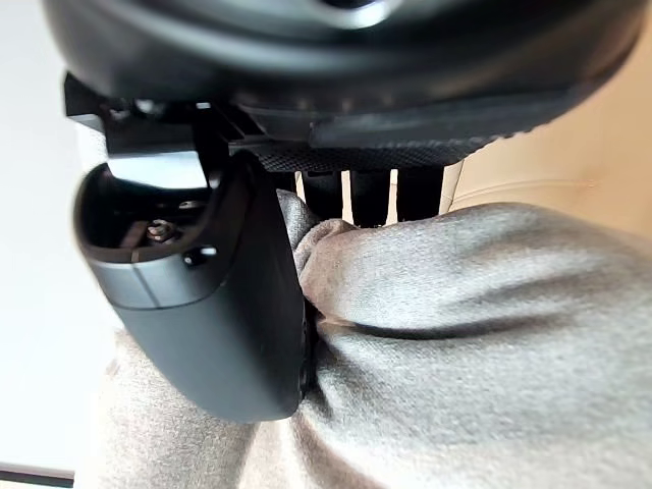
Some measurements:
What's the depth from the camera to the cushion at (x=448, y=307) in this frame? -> Around 77 millimeters.
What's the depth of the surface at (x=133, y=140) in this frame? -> Around 49 millimeters.
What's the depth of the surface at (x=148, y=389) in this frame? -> Around 92 millimeters.
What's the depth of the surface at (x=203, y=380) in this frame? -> Around 67 millimeters.
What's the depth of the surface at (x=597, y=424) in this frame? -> Around 59 millimeters.
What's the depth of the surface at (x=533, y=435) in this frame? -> Around 63 millimeters.
